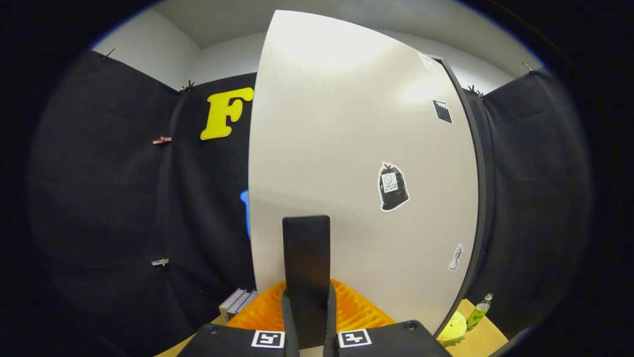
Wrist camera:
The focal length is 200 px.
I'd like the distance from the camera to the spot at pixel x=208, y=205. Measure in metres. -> The camera is 0.737 metres from the spot at pixel x=208, y=205.
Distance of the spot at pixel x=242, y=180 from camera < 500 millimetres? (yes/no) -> No
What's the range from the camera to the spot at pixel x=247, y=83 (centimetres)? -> The camera is 83.1 centimetres from the spot at pixel x=247, y=83.
